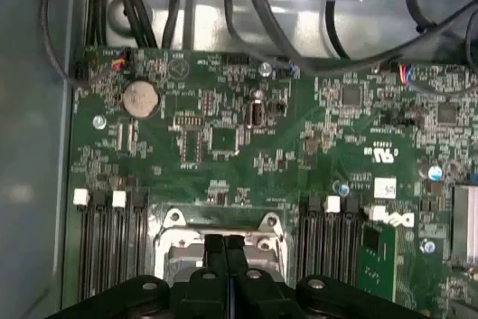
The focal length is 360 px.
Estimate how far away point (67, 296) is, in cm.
20.3
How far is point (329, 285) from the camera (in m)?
0.108
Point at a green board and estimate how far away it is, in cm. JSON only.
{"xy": [231, 145], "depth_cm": 20.8}
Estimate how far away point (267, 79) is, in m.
0.210
